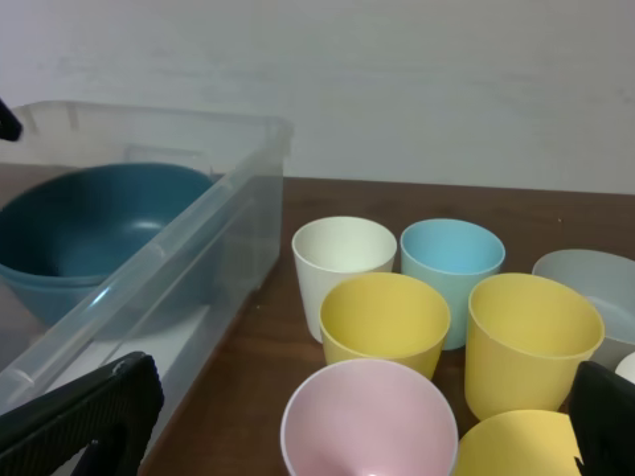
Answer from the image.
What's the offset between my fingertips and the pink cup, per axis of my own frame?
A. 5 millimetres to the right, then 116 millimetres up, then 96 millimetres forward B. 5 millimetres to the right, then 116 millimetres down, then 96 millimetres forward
B
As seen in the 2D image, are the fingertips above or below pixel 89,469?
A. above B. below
A
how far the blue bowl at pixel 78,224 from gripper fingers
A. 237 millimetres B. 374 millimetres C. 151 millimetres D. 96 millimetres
B
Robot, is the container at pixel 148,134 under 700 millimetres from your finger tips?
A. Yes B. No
A
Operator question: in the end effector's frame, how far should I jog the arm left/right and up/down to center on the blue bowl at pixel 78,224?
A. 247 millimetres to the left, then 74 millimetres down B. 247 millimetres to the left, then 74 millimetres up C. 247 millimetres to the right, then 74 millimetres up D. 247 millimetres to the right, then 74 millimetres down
A
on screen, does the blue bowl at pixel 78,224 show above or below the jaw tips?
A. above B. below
A
